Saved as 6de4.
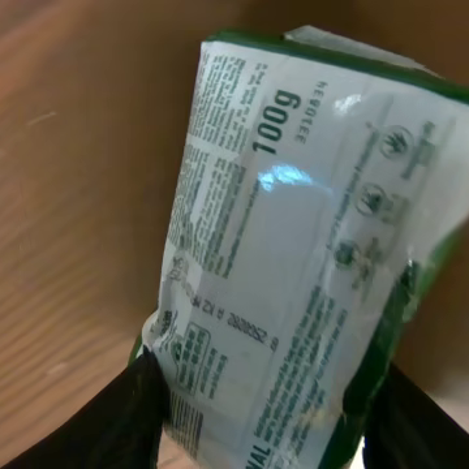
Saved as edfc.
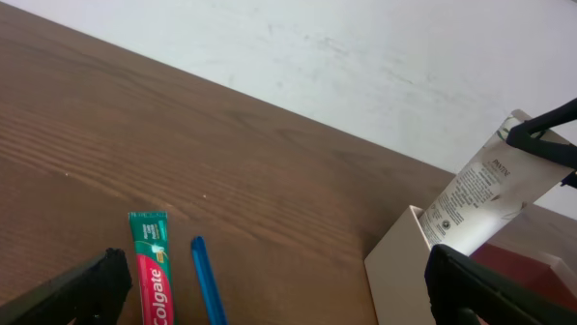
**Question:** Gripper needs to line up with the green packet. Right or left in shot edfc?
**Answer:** left

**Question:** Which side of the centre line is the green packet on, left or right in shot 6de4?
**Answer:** right

